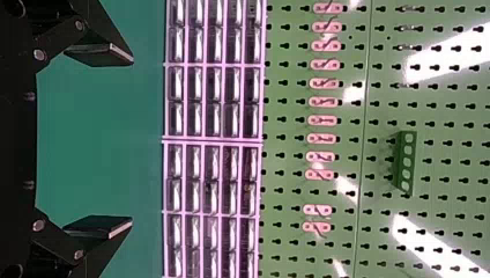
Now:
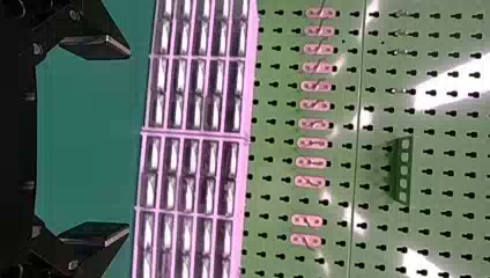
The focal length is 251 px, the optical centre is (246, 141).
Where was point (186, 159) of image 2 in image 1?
[208, 165]
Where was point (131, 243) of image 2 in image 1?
[161, 243]
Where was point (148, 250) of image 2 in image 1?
[178, 249]
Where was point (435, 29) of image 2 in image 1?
[439, 23]
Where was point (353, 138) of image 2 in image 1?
[359, 132]
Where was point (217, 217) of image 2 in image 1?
[241, 216]
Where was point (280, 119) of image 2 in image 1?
[290, 117]
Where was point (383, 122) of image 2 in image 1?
[387, 116]
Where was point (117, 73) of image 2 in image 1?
[139, 90]
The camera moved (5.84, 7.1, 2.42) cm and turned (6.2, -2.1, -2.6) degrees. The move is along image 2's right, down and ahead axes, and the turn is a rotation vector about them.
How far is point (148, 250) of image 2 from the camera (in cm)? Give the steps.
Same point in image 1: (178, 249)
Lens distortion: small
Without the rotation = (178, 249) rotated by (-6.2, 2.1, 2.6) degrees = (179, 278)
Parallax in x = 179 - 148 = 31 px
Pixels from centre = 179 - 246 = -67 px
Depth = (focal length · move right - pixels from centre · move ahead) / parallax = (251 · 5.84 - (-67) · 2.42) / 31 = (1465.84 - (-162.14)) / 31 = 1627.98 / 31 = 52.5 cm
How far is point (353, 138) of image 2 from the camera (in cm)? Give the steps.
Same point in image 1: (359, 132)
Lens distortion: small
Without the rotation = (359, 132) rotated by (-6.2, 2.1, 2.6) degrees = (370, 165)
Parallax in y = 165 - 138 = 27 px
Pixels from centre = 165 - 141 = 24 px
Depth = (focal length · move down - pixels from centre · move ahead) / parallax = (251 · 7.1 - 24 · 2.42) / 27 = (1782.1 - 58.08) / 27 = 1724.02 / 27 = 63.9 cm
